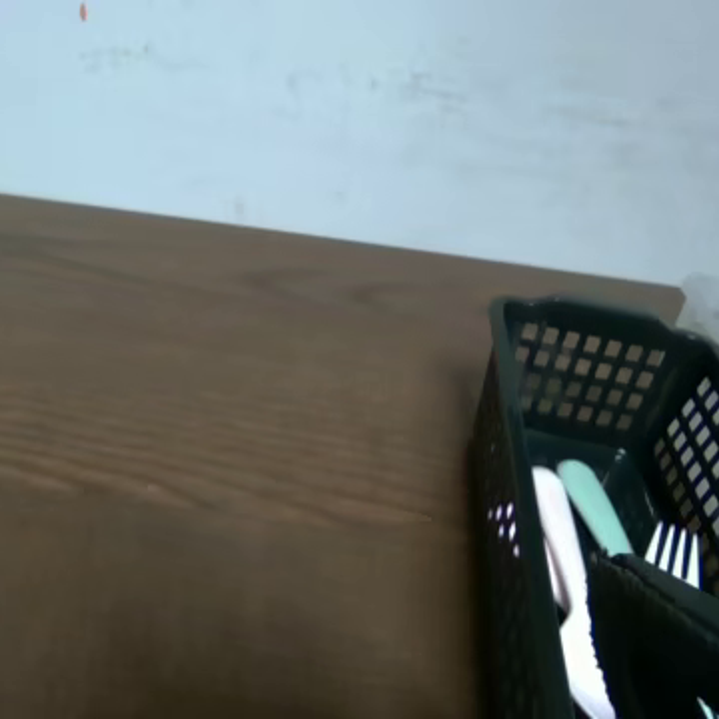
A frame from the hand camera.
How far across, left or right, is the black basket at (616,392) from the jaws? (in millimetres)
197 millimeters to the right.
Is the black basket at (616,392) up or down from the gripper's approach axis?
Down.
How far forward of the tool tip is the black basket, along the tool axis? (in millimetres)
Approx. 262 millimeters.
